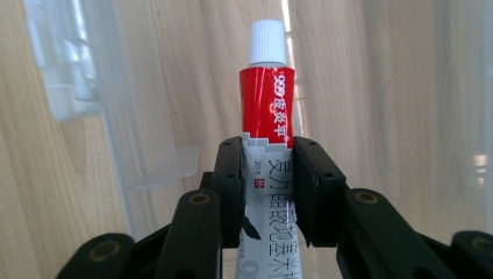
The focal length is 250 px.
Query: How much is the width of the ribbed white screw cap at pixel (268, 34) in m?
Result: 0.014 m
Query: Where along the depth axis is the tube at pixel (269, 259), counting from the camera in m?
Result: 0.092 m
